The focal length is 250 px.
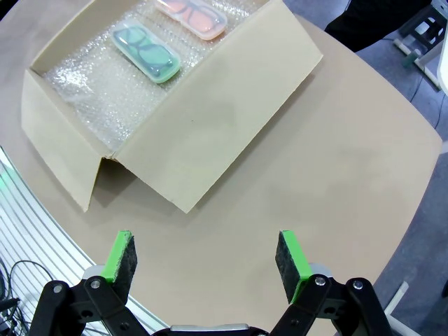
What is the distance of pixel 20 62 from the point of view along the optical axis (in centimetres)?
42.7

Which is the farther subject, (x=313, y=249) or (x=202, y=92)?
(x=313, y=249)

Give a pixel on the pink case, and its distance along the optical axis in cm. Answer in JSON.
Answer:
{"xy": [192, 17], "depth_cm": 39.4}

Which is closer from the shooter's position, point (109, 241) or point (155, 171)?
point (155, 171)

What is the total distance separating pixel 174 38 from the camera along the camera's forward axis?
0.41 metres

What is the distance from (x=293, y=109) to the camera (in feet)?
1.30

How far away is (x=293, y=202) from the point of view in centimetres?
38.0

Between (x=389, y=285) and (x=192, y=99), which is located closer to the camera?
(x=192, y=99)

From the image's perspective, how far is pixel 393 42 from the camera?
4.489 ft

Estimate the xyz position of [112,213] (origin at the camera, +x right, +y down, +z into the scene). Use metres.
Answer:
(-0.183, 0.066, 0.383)

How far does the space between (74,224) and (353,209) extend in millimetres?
477

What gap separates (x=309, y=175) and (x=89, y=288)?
0.36 m

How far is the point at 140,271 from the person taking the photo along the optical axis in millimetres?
372

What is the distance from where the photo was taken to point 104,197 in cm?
38.6

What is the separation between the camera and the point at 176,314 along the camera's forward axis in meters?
0.36

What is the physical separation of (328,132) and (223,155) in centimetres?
18.5

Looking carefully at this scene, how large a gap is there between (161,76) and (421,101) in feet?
5.81

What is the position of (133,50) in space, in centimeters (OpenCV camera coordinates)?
(-15.9, -21.3, 38.7)

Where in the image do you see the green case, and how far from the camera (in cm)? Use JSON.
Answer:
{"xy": [145, 53], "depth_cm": 38.5}
